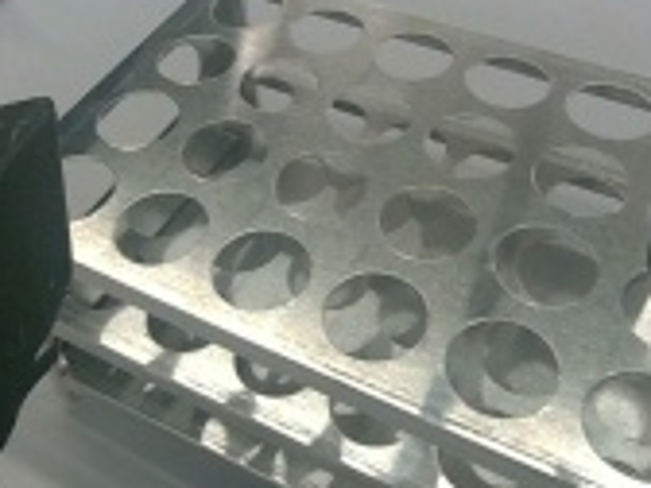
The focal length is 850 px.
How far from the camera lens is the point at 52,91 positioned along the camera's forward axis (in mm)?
308

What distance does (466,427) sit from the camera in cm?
13.8

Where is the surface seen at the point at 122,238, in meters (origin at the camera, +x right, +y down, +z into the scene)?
(-0.041, -0.001, 0.168)

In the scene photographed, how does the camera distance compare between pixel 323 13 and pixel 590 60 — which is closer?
pixel 323 13

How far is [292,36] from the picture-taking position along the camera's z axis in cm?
20.7

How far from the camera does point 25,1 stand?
1.138ft

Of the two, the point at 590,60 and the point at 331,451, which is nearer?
the point at 331,451

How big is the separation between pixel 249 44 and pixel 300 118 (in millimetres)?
30

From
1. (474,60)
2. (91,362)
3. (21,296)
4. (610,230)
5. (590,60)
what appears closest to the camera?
(21,296)

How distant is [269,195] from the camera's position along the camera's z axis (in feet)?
0.56

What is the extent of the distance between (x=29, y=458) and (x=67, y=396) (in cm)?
1.8

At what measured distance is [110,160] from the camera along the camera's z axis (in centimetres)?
17.9

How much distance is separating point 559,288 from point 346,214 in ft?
0.14

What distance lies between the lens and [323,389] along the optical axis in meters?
0.15

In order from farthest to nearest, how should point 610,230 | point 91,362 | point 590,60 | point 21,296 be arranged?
point 590,60 → point 91,362 → point 610,230 → point 21,296

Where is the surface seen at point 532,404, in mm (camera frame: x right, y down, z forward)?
(33, 26, 141)

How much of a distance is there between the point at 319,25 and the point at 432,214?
0.07 meters

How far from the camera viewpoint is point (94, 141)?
0.18m

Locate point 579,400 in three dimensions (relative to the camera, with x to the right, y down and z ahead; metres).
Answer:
(0.041, 0.025, 0.140)

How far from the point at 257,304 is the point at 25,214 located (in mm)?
79

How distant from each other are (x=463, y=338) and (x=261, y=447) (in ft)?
0.23

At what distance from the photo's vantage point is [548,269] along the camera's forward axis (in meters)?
0.16

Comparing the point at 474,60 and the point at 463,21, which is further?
the point at 463,21
